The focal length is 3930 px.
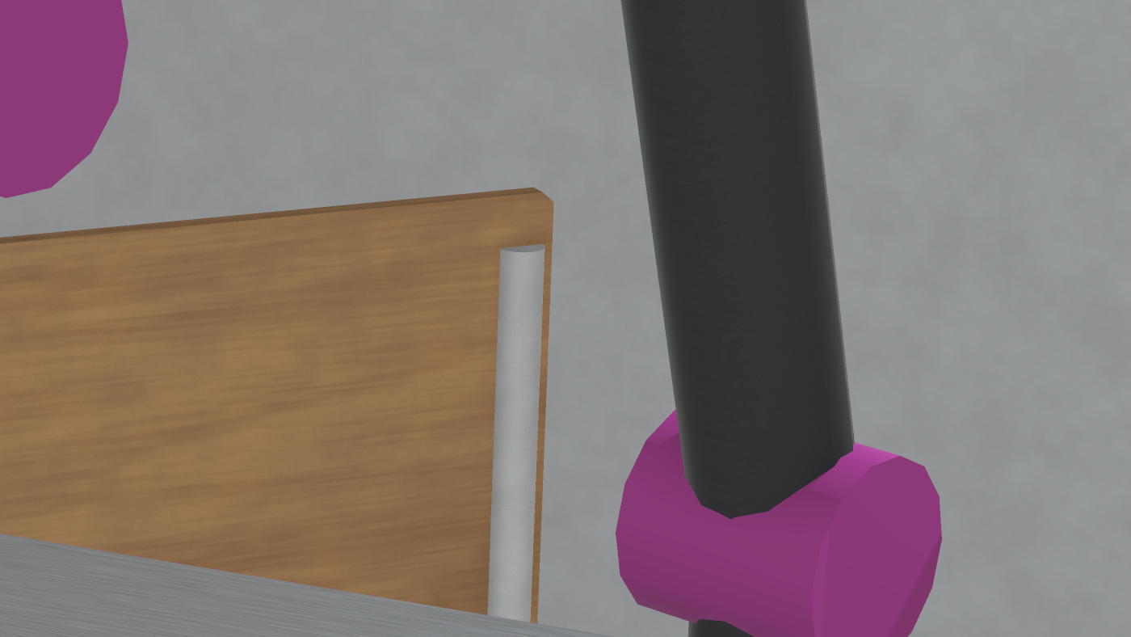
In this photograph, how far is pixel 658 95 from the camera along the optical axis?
99.2 centimetres

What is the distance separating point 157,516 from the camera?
2.24m

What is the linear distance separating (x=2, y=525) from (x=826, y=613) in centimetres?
122.4

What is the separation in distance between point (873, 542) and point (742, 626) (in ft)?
0.14

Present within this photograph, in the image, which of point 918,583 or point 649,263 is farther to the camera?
point 649,263

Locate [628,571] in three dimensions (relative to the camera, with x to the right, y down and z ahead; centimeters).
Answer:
(1.7, 6.9, 107.4)

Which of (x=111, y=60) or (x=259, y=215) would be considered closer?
(x=111, y=60)

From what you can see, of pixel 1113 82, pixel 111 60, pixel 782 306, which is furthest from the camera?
pixel 1113 82

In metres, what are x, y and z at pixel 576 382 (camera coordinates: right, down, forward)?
(0.010, 0.060, 3.652)

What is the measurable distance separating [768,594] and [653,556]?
0.04m

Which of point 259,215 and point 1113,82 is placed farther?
point 1113,82

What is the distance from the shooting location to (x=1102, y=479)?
351.5 centimetres

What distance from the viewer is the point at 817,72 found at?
349.7cm

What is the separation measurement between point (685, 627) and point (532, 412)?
1388mm

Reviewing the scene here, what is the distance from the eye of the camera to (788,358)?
3.353ft

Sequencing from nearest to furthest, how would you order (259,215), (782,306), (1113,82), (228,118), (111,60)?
(111,60), (782,306), (259,215), (1113,82), (228,118)

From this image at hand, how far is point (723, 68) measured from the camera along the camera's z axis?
981mm

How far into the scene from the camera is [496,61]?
141.38 inches

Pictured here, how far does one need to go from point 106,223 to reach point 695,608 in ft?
9.00

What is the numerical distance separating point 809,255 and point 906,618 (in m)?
0.12

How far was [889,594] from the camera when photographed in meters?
1.06

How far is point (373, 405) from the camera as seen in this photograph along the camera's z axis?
2.29 metres

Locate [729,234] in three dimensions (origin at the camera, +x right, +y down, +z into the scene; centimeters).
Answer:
(4.2, -2.1, 100.3)
